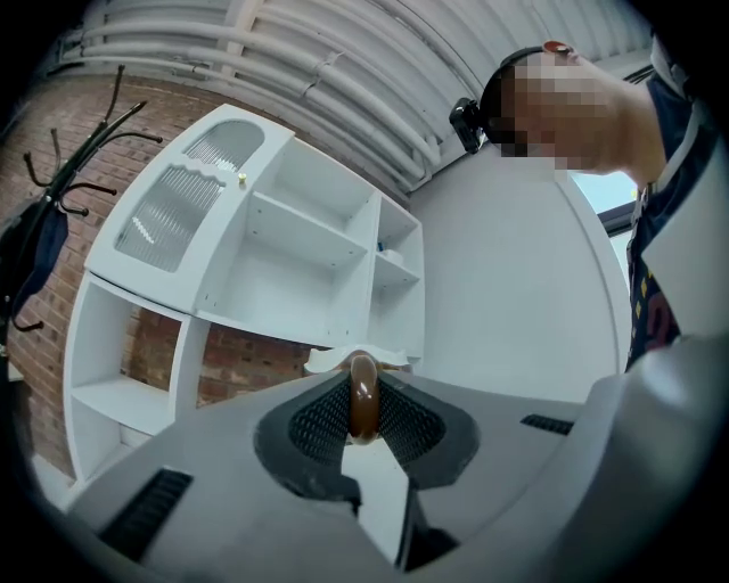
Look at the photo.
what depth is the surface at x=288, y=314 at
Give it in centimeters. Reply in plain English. The depth is 59.8 centimetres.
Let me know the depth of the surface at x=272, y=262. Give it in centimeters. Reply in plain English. Approximately 59.7 centimetres.
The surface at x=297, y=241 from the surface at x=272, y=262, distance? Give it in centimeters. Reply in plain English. Somewhere around 13.7 centimetres.
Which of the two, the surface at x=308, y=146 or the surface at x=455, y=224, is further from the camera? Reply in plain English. The surface at x=455, y=224, by depth.
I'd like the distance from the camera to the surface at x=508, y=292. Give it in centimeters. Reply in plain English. It's roughly 68.0 centimetres from the lens.
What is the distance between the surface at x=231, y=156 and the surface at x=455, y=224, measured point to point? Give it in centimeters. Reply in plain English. About 120.0 centimetres.
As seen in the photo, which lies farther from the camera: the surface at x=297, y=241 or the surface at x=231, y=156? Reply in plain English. The surface at x=297, y=241 is the more distant one.
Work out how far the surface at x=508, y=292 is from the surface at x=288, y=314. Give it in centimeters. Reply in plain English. 97.4 centimetres or so.
